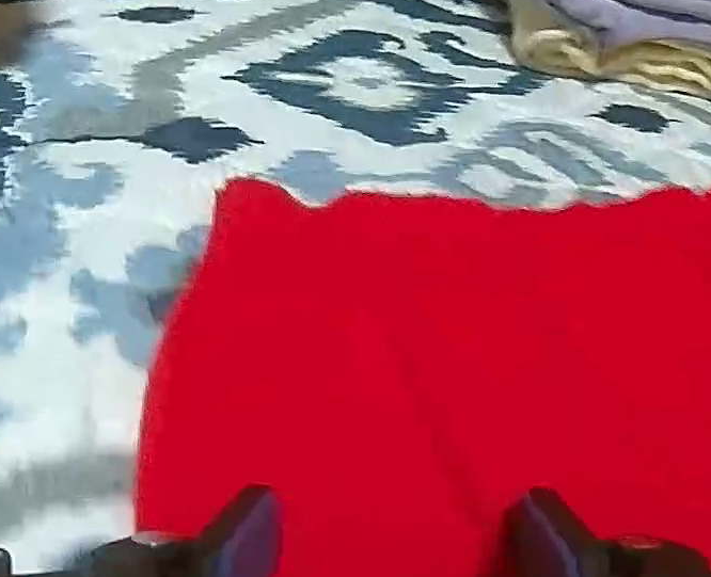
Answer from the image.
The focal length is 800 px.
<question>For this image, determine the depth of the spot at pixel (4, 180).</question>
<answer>0.230 metres</answer>
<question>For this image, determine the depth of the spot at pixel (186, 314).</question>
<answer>0.197 metres</answer>
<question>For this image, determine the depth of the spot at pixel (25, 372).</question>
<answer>0.181 metres</answer>
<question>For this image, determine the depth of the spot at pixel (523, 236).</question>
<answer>0.252 metres</answer>
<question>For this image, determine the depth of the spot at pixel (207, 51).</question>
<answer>0.310 metres</answer>
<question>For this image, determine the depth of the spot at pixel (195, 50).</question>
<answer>0.308 metres</answer>
